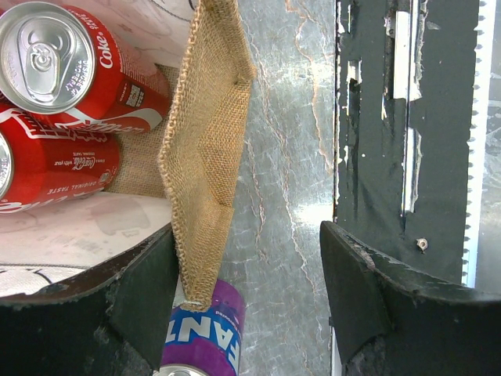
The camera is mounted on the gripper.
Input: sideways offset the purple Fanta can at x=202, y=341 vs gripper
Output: Left by 3.0 cm
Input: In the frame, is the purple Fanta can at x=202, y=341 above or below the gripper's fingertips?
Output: Below
